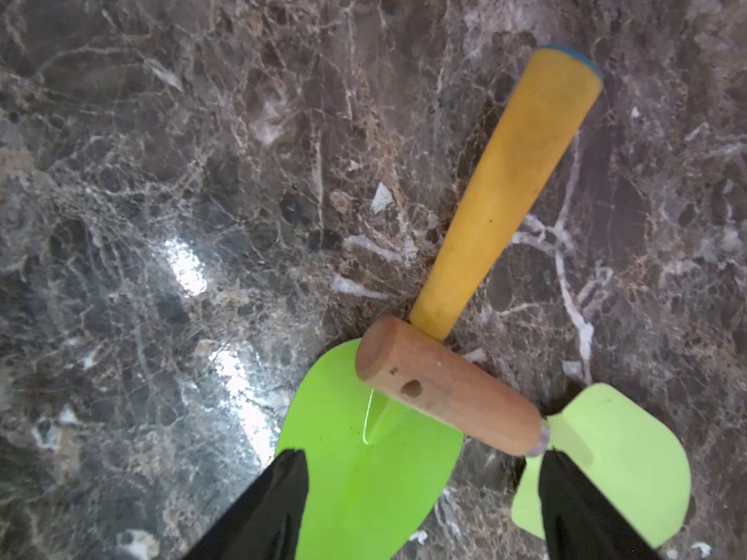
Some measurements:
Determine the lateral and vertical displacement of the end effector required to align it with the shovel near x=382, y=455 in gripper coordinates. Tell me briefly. The gripper should go 16mm to the left and 43mm down.
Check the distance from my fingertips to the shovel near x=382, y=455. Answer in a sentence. Distance from the claw tips to the shovel near x=382, y=455 is estimated at 58mm.
